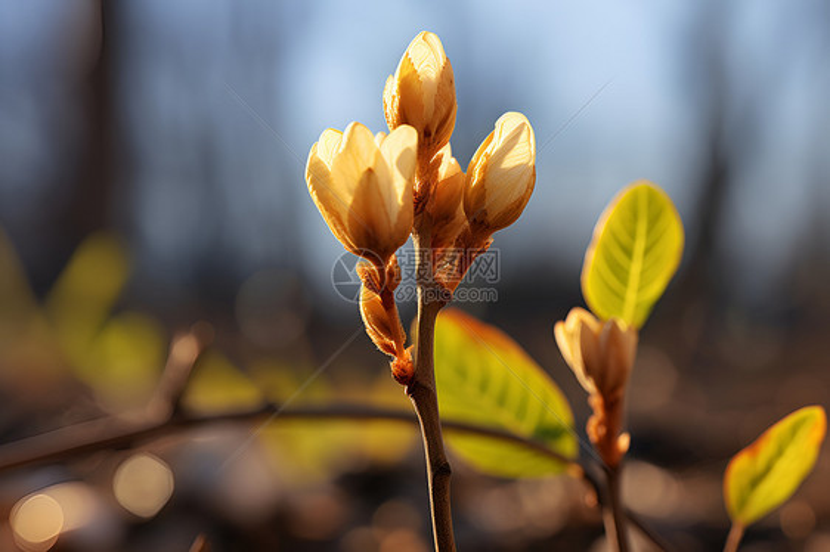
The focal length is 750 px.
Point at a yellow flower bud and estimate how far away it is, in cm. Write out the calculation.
Pixel: (365, 188)
Opposite edges: (352, 123), (380, 260)
Apparent size = sqrt((380 - 352)^2 + (260 - 123)^2) = 140 px
Physical size ≈ 1.9 cm
Distance = focal length * physical size / apparent size = 750 * 1.9 / 140 = 10.2 cm
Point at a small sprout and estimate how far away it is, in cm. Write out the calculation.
Pixel: (600, 374)
Opposite edges: (588, 312), (618, 464)
Apparent size = sqrt((618 - 588)^2 + (464 - 312)^2) = 155 px
Physical size ≈ 2.6 cm
Distance = focal length * physical size / apparent size = 750 * 2.6 / 155 = 12.6 cm
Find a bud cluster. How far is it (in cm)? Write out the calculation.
Pixel: (418, 189)
Opposite edges: (377, 346), (442, 45)
Apparent size = sqrt((442 - 377)^2 + (346 - 45)^2) = 308 px
Physical size ≈ 4.4 cm
Distance = focal length * physical size / apparent size = 750 * 4.4 / 308 = 10.7 cm
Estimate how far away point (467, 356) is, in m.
0.151
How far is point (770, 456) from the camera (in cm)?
14.8
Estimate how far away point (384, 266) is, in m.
0.102
